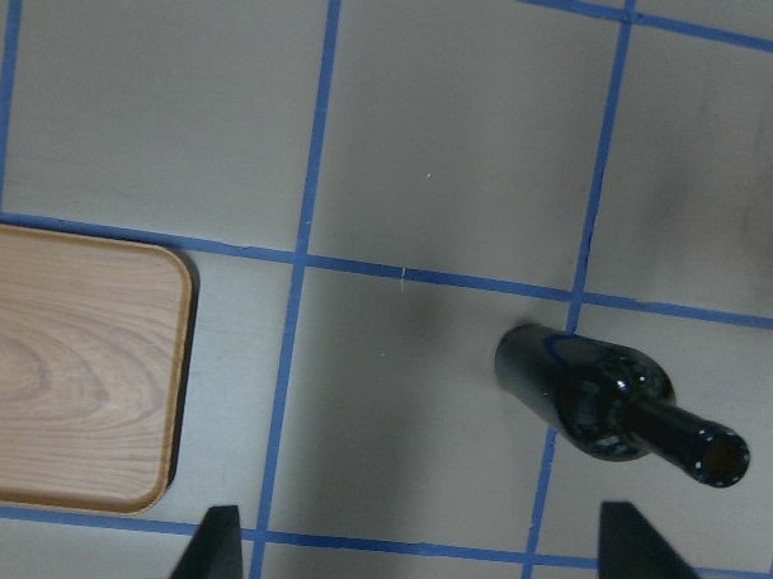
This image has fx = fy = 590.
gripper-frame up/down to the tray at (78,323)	up 1.1 centimeters
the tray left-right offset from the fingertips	left 24.9 centimeters
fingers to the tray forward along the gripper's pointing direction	31.8 centimeters
